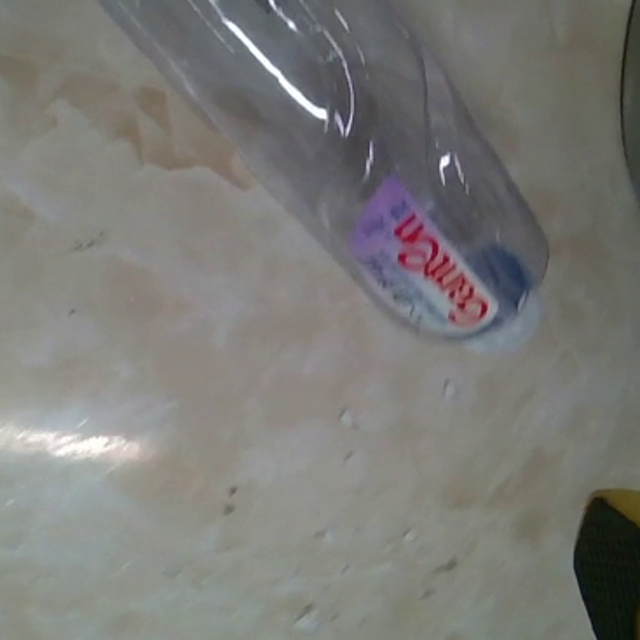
To be in line with the purple label at column 426, row 265, the fingertips should slide 51 mm to the right.
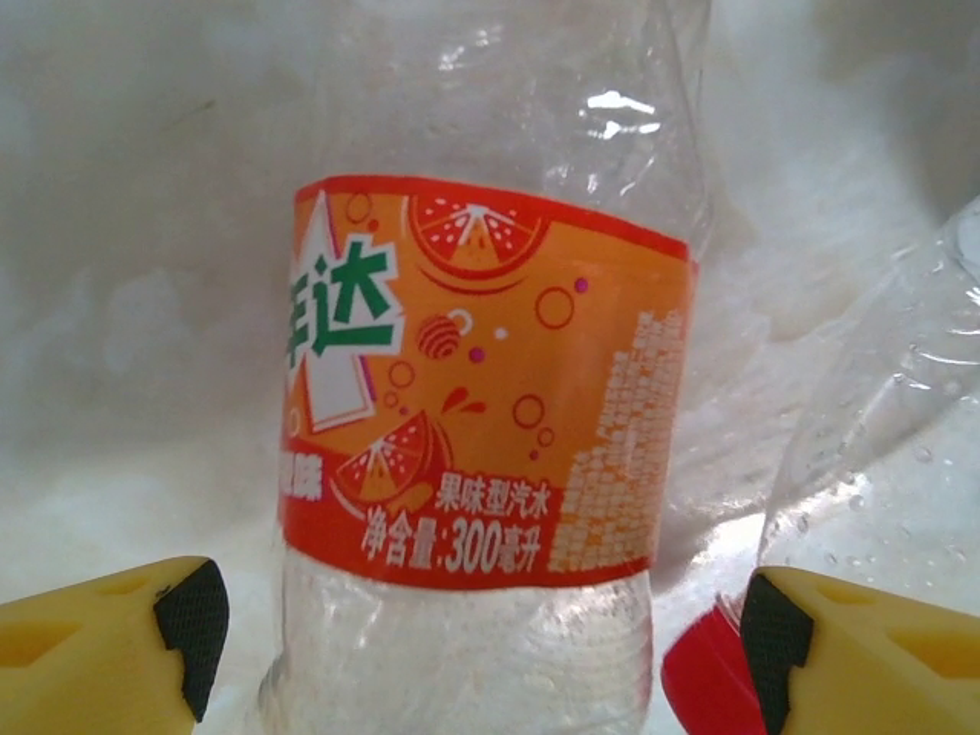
To be in line with the red cap at column 697, row 682, the fingertips should slide 35 mm to the right.
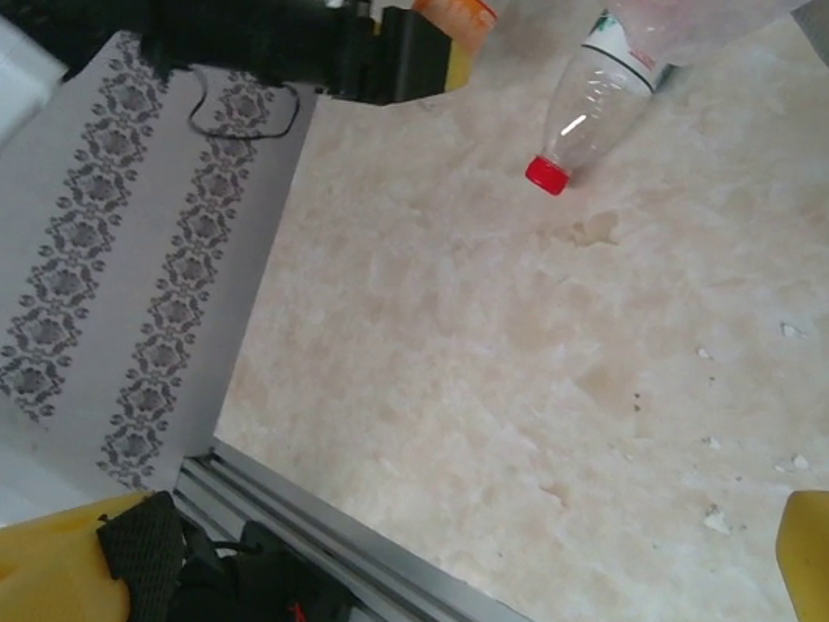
To be in line with the held orange-labelled bottle at column 452, row 7, the fingertips should slide 15 mm to the left.
